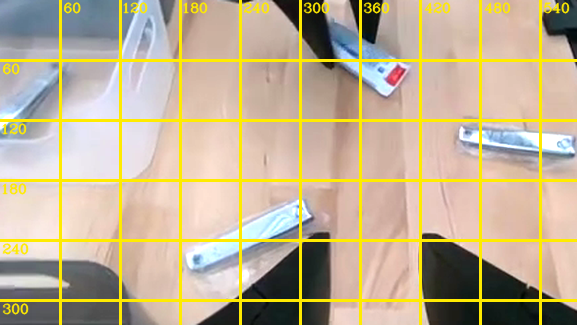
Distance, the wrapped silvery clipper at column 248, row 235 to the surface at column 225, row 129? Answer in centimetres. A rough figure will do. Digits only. 9
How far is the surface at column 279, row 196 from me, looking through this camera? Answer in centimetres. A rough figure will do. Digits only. 29
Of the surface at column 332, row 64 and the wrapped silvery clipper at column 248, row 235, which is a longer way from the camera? surface at column 332, row 64
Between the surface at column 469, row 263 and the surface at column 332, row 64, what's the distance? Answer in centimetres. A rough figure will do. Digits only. 28
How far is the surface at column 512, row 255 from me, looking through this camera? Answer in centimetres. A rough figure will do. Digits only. 26
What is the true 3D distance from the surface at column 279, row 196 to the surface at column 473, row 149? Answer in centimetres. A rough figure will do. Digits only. 15
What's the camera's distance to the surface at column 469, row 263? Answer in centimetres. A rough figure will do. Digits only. 8
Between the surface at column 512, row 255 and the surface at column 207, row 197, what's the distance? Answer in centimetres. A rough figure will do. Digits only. 20
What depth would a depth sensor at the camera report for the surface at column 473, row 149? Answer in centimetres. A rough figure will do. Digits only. 30
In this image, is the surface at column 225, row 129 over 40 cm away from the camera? nope
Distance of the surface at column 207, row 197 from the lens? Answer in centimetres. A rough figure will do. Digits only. 30
